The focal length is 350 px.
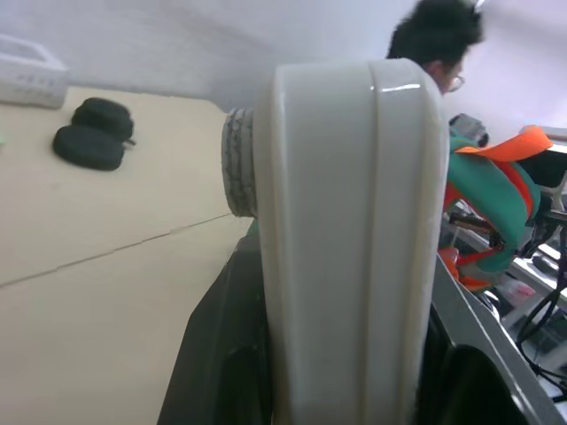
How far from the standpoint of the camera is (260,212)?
60mm

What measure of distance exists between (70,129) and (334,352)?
0.498 meters

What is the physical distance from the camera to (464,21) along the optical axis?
871 mm

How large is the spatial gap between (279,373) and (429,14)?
1.058m

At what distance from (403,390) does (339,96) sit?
0.052 meters

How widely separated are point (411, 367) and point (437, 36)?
3.379 feet

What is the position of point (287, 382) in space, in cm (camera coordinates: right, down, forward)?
(0.1, 3.0, 6.2)

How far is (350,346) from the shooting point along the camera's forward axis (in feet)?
0.196

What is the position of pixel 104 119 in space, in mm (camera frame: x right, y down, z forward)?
(-250, -133, 485)

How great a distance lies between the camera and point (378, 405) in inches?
2.40

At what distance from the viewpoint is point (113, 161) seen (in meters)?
0.446

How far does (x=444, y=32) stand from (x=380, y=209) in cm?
102.6

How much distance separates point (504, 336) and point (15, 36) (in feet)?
2.298

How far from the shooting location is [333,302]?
2.31 inches

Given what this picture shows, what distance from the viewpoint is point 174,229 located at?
41.9 cm

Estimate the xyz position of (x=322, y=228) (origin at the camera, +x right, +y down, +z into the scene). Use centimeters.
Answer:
(0.7, 0.2, 5.8)

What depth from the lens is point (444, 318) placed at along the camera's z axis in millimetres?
60

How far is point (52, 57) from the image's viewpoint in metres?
0.499
